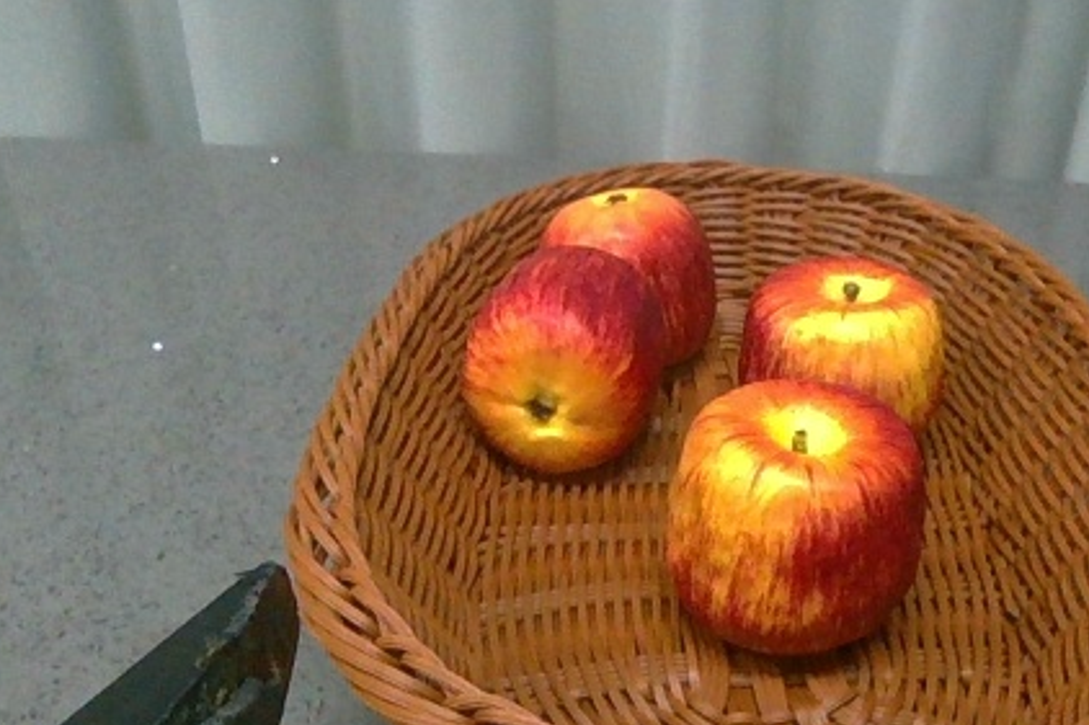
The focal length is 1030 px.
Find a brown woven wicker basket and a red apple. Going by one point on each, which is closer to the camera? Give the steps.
Brown woven wicker basket: pixel (491, 599), depth ≈ 29.7 cm
Red apple: pixel (646, 225), depth ≈ 37.8 cm
Comparison: 29.7 < 37.8
Closer: brown woven wicker basket
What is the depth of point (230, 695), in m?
0.084
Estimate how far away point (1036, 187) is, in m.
0.653
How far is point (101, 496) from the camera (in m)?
0.357
